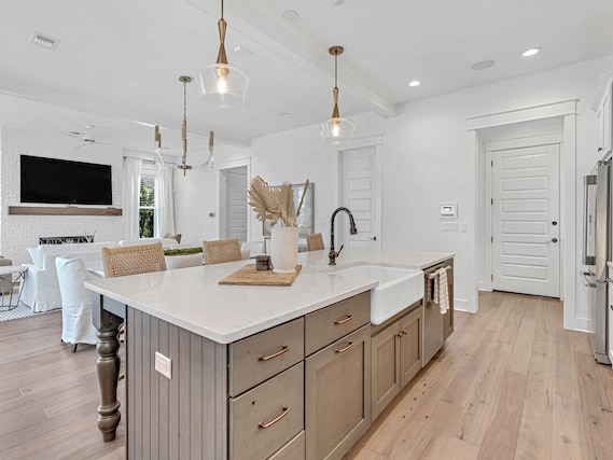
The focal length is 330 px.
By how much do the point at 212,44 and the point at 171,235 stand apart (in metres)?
5.69

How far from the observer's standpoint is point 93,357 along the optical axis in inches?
109

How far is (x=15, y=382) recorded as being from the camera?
7.54 feet

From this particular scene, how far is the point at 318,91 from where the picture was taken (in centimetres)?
423

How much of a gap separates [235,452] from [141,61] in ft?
12.1

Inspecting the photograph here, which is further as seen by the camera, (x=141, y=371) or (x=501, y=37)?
(x=501, y=37)

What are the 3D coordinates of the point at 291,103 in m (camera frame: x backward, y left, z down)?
(-4.70, 0.22, -1.80)

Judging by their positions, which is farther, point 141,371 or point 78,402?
point 78,402

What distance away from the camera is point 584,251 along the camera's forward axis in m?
3.18

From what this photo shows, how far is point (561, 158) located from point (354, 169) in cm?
287

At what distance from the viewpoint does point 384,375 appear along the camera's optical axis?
6.14ft

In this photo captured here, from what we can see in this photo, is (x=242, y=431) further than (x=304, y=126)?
No

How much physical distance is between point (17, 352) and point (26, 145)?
4874mm

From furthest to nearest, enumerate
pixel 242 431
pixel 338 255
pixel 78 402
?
pixel 338 255, pixel 78 402, pixel 242 431

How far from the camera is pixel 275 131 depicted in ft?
20.4

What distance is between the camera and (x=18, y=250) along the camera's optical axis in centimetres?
586

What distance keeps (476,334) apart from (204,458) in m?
3.18

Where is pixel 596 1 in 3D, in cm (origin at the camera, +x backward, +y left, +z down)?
(-261, -221, -174)

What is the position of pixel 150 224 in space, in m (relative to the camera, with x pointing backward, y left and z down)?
(-8.18, 3.96, -0.13)

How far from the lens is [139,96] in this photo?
4.29 meters

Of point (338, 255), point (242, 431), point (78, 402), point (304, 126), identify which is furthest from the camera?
point (304, 126)

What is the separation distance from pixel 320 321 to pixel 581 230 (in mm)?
3674

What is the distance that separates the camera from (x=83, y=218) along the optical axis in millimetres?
6686
